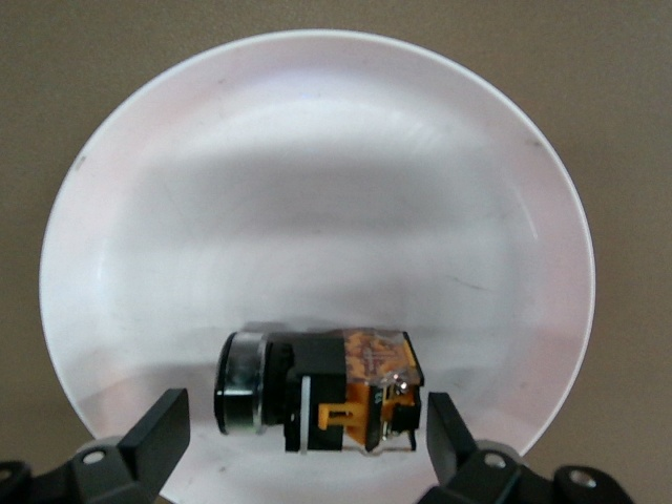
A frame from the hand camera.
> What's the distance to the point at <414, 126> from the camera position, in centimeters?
13.3 centimeters
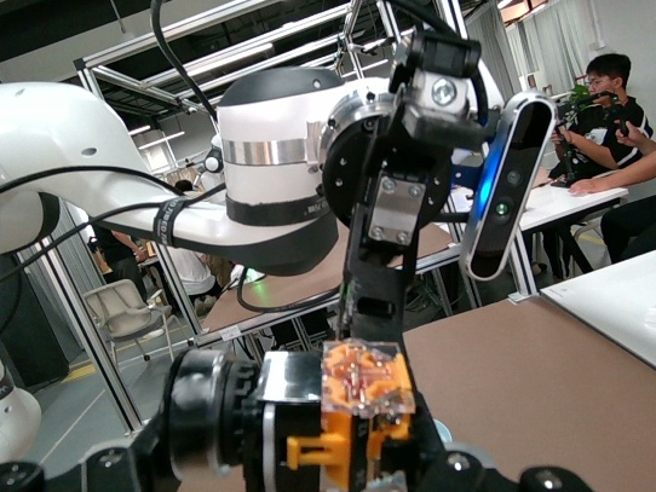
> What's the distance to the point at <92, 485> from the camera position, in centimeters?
10.5 centimeters
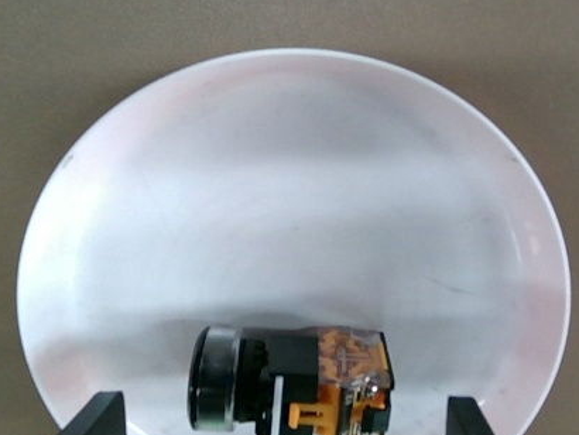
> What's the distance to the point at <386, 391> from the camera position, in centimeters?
17.7 centimeters
